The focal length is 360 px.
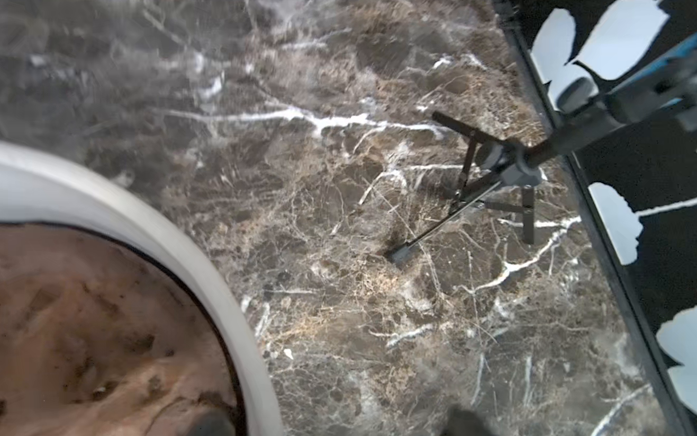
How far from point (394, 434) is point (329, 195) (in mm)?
192

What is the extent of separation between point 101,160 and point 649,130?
22.59 inches

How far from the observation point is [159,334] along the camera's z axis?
0.499ft

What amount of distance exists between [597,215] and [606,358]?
17.2 centimetres

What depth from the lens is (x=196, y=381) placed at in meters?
0.152

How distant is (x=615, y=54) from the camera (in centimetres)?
45.3

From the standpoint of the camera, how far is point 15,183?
0.368ft

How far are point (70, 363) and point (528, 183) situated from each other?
0.309 m

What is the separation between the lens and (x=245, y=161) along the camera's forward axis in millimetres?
305

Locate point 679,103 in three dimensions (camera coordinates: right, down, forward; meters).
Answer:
(0.174, -0.056, 0.194)

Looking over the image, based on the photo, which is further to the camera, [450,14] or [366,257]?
[450,14]

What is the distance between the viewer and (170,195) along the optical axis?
27.6 centimetres

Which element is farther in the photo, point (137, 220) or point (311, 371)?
point (311, 371)

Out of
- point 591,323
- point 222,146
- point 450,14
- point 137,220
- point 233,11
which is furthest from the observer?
point 450,14

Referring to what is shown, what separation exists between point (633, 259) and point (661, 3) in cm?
28.1

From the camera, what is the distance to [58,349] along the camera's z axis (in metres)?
0.135

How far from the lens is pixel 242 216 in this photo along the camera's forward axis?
0.290 m

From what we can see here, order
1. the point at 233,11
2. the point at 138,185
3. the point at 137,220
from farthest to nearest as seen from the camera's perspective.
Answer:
the point at 233,11
the point at 138,185
the point at 137,220

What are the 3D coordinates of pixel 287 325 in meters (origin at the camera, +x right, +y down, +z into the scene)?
(-0.049, 0.079, 0.278)

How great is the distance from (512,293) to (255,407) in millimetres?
319

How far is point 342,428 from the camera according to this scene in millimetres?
270

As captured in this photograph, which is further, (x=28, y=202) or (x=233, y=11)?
(x=233, y=11)

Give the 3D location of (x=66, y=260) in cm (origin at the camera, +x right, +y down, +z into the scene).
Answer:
(-11.7, 1.7, 14.4)
